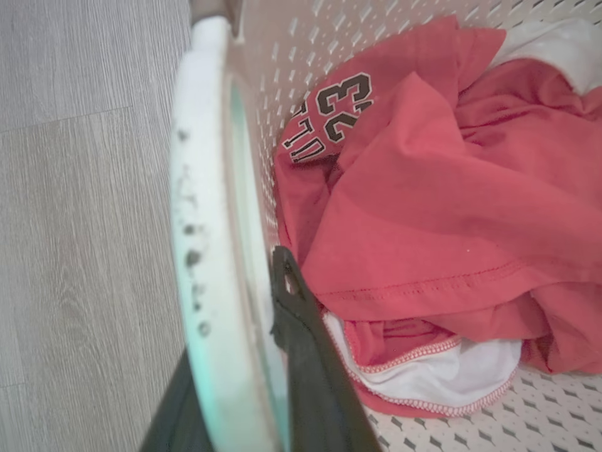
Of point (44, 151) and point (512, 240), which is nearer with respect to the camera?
point (512, 240)

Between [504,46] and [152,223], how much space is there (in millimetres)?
358

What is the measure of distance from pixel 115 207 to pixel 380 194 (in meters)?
0.34

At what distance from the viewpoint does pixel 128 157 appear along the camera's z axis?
14.07 inches

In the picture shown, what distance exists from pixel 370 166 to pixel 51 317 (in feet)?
1.34

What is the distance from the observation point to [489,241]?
0.13m

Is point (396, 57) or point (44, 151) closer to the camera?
point (396, 57)

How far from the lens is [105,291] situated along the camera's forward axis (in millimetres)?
343

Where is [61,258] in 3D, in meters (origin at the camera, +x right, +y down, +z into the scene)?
(-0.288, 0.040, 0.338)

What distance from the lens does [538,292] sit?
14.2cm

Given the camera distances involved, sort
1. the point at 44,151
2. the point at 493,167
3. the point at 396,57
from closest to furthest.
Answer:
the point at 493,167 → the point at 396,57 → the point at 44,151

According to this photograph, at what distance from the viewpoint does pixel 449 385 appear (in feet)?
0.49

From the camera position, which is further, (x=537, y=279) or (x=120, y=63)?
(x=120, y=63)

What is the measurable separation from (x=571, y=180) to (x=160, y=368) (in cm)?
39.6

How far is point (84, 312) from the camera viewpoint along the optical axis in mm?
338

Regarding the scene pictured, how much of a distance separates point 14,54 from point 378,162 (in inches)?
19.96

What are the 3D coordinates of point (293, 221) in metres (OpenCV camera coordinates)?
(-0.004, -0.002, 0.152)

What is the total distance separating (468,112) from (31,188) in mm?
457

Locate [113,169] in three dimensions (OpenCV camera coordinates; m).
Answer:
(-0.232, -0.071, 0.354)

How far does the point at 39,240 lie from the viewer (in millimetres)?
336

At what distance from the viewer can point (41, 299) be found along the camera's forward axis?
332 mm

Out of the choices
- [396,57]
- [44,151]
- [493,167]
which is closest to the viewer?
[493,167]

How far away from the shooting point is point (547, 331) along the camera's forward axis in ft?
0.51
